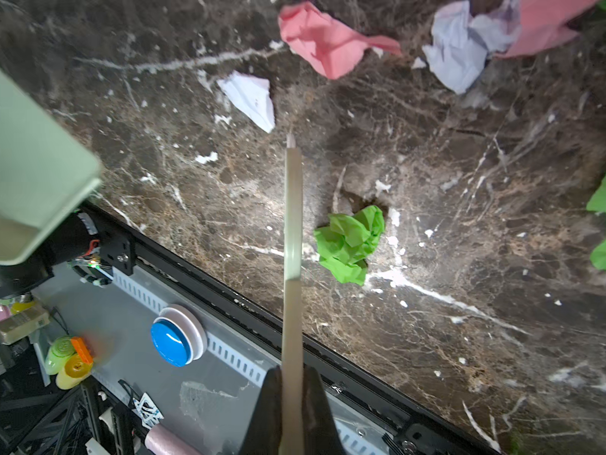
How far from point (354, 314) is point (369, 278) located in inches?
1.70

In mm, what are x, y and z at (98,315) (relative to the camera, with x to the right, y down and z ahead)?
(-413, 166, 485)

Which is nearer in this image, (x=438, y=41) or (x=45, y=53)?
(x=438, y=41)

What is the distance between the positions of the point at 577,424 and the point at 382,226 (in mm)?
212

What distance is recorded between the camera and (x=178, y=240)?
0.33 m

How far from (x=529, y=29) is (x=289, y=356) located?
181 millimetres

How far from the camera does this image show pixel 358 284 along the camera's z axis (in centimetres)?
24.5

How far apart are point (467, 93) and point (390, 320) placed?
179 mm

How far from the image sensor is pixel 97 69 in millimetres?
288

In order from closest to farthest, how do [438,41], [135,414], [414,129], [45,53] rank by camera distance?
[438,41] < [414,129] < [45,53] < [135,414]

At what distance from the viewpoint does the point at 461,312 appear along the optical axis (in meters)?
0.22

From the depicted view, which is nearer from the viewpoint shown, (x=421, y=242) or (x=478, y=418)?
(x=421, y=242)

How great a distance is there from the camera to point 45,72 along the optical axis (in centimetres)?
32.4

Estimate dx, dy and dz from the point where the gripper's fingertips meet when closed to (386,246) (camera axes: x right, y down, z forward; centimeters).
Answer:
(7.8, -3.8, 13.1)

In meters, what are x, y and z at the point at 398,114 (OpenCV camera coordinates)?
(0.068, -0.076, 0.190)

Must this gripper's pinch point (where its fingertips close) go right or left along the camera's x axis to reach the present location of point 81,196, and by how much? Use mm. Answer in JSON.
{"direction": "left", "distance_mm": 108}

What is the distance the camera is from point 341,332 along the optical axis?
27.0cm

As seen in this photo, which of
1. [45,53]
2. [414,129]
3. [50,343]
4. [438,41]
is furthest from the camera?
[50,343]

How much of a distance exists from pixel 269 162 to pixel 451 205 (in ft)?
0.51

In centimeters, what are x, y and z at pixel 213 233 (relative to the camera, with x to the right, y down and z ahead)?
(-10.8, 0.7, 29.7)

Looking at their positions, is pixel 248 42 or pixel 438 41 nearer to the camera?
pixel 438 41

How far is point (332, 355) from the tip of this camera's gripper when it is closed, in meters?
0.21

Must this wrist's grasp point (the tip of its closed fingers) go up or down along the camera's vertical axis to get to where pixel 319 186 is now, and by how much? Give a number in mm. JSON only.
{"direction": "up", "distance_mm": 87}

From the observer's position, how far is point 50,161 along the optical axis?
0.13 metres

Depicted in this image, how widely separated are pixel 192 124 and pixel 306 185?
0.446 ft

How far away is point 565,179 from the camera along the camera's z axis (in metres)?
0.17

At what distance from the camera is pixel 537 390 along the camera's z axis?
21.3 centimetres
